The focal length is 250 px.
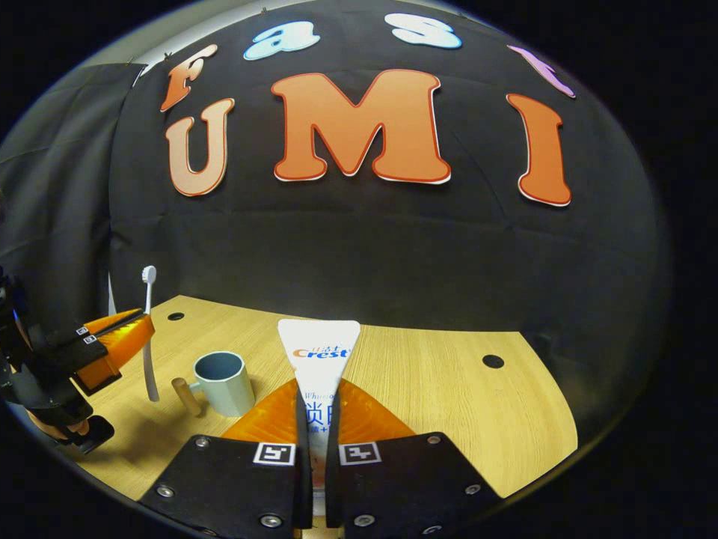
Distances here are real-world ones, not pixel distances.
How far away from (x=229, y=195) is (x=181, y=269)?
35.3cm

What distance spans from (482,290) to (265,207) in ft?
1.647

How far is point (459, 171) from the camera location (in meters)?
0.362

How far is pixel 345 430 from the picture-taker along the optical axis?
0.083 metres

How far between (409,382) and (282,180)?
0.493m

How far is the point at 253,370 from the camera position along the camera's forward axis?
37.5 cm

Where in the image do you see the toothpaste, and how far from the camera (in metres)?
(318, 351), 0.136 metres

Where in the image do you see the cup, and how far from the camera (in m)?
(223, 382), 0.227 m

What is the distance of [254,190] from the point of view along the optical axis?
0.448m

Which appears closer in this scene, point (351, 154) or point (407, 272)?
point (351, 154)

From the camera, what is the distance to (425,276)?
0.470 m

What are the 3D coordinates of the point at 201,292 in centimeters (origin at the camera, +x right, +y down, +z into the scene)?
(-48.2, 7.9, 61.7)

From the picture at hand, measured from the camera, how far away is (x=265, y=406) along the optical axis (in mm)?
96

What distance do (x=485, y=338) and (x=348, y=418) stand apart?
20.97 inches

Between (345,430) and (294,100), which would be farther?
(294,100)

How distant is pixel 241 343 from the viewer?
44.9cm

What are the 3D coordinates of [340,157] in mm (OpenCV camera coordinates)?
(-25, -228, 386)

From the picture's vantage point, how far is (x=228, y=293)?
1.946ft

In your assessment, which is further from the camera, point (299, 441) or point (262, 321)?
point (262, 321)
